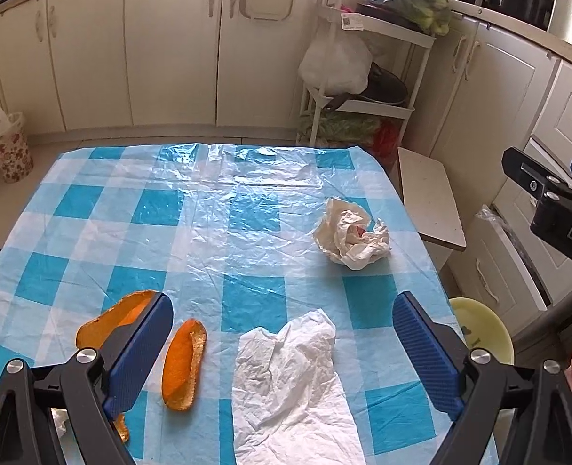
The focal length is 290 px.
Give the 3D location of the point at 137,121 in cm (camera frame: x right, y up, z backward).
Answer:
(-63.1, 46.2, -104.6)

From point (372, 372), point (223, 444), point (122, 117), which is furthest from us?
point (122, 117)

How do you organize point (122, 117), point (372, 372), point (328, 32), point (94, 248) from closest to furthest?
point (372, 372), point (94, 248), point (328, 32), point (122, 117)

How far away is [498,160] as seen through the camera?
0.60m

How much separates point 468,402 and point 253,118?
1178 millimetres

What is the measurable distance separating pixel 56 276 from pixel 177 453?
0.20 metres

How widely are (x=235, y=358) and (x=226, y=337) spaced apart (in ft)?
0.07

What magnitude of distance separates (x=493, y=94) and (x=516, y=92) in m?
0.09

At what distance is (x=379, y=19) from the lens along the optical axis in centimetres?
65.4

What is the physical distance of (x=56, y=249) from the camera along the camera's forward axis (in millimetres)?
237

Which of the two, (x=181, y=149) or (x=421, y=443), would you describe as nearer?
(x=421, y=443)

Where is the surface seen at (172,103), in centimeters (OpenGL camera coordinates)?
(-45.5, 51.1, -101.3)

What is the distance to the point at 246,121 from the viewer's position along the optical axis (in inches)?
43.82

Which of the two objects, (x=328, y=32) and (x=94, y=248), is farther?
(x=328, y=32)

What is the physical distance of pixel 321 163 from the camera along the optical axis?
39.1 cm

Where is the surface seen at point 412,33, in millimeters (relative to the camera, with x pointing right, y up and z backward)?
(383, 587, -654)

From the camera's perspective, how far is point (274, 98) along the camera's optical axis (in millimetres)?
1041

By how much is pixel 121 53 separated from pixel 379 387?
1219 mm

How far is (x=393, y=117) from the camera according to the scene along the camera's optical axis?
0.94 metres

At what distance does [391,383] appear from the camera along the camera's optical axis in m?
0.20

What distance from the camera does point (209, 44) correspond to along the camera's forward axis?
0.85 meters

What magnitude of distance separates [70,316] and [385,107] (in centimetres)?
97.5

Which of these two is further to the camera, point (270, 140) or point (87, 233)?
point (270, 140)
